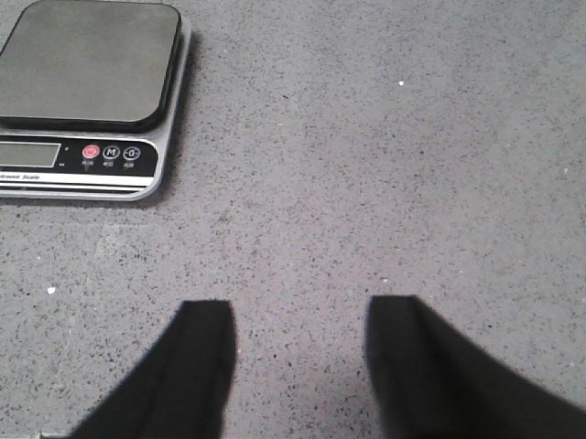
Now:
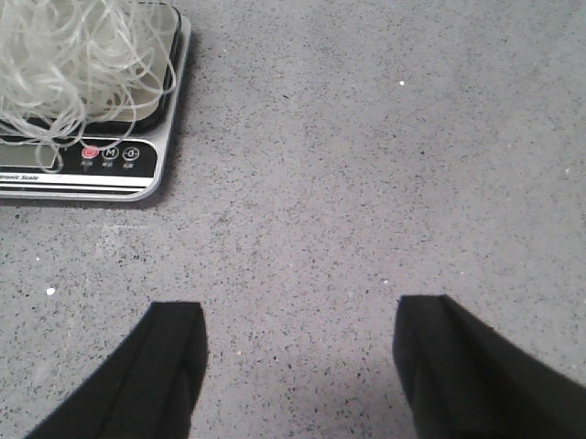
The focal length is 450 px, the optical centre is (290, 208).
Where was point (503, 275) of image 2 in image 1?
[501, 274]
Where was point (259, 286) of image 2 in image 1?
[259, 285]
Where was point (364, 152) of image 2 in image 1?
[364, 151]
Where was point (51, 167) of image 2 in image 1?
[52, 167]
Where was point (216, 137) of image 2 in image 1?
[216, 137]
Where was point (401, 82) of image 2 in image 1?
[400, 83]
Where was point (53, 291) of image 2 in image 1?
[54, 290]
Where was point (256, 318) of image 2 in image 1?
[256, 317]
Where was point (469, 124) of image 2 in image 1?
[468, 124]
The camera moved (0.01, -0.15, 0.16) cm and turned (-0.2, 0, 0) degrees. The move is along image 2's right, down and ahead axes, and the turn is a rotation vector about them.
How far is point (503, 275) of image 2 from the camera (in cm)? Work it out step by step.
Match in image 1: (501, 274)
Lens distortion: small
With the camera's turn undone = (501, 274) rotated by (0.2, 0, 0) degrees = (501, 272)
Parallax in y = 272 - 275 = -3 px, too small to triangulate
Depth ~ 31.5 cm
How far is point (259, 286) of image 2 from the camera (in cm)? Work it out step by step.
Match in image 1: (259, 285)
Lens distortion: small
With the camera's turn undone = (259, 285) rotated by (0.2, 0, 0) degrees = (259, 283)
Parallax in y = 283 - 286 = -3 px, too small to triangulate
Depth ~ 30.4 cm
